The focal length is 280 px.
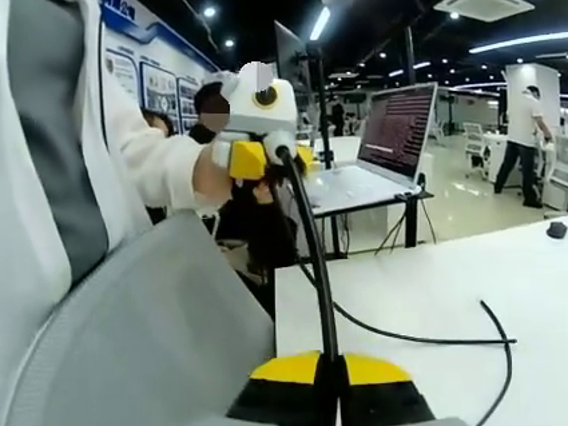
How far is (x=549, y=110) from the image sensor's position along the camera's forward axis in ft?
11.096

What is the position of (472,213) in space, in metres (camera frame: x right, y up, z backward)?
(2.064, 0.024, -2.609)

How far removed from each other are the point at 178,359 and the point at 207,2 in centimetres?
395.5

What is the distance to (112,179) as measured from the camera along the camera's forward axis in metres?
0.278

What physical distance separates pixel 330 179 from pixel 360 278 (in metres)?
0.306

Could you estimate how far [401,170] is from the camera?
0.606 meters

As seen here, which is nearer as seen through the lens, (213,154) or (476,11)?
(213,154)

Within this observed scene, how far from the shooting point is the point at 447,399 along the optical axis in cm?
24.2

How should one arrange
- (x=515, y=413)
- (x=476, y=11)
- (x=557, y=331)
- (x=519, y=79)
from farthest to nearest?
(x=519, y=79) → (x=476, y=11) → (x=557, y=331) → (x=515, y=413)

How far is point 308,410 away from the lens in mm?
65

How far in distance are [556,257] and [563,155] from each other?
7.901 feet

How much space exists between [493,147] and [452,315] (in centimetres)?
414.4

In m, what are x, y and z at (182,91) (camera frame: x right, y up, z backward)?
(-1.312, 1.497, -3.122)

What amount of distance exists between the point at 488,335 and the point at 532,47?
237.09 inches

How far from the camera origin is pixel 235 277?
446mm

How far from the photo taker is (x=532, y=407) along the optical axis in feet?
0.567

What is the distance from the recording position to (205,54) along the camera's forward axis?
3.859m

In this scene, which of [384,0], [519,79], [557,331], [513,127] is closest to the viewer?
[557,331]

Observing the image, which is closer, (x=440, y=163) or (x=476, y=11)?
(x=476, y=11)

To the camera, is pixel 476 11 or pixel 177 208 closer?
pixel 177 208

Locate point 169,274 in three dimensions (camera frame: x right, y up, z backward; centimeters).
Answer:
(-14.1, -7.1, -31.5)

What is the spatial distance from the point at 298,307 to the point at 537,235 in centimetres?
68.7

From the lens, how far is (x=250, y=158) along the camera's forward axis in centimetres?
18.8
